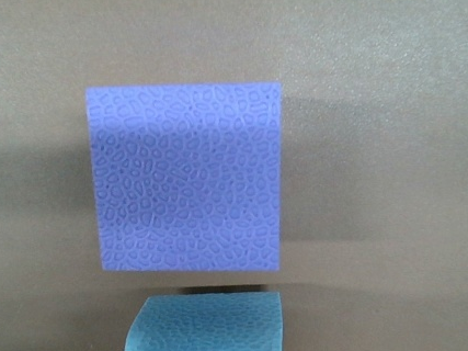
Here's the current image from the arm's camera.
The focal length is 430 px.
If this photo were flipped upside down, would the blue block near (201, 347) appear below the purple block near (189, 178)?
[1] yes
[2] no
2
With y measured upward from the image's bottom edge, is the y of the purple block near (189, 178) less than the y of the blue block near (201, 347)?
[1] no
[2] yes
1
